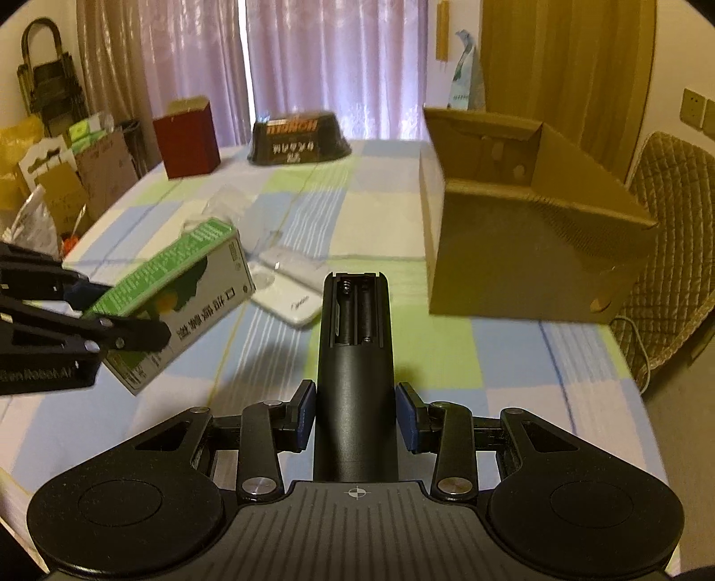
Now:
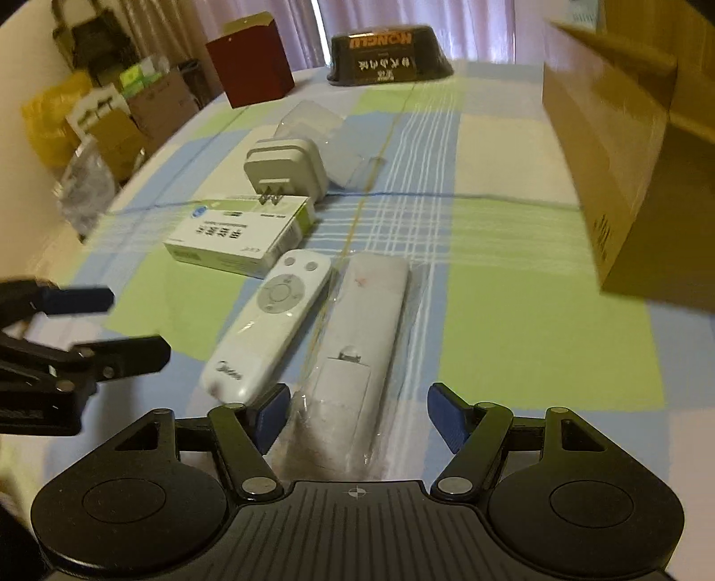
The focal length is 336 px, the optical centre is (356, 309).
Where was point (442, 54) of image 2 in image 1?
[342, 137]
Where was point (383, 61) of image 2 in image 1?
[292, 145]
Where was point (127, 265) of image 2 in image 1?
hidden
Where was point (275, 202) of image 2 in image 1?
hidden
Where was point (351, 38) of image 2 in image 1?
[268, 126]
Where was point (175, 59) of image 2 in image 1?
[119, 117]
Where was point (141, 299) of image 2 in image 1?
hidden
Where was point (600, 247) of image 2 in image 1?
[430, 283]
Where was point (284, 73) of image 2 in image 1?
[213, 151]
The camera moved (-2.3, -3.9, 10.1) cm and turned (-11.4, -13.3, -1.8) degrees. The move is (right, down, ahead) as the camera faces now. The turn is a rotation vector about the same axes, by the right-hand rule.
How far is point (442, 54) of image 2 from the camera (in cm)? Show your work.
In image 1: (342, 137)
Lens distortion: too large to triangulate
Depth ≈ 40.9 cm
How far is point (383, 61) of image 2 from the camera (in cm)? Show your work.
In image 1: (292, 145)
Lens distortion: too large to triangulate
Depth ≈ 40.8 cm
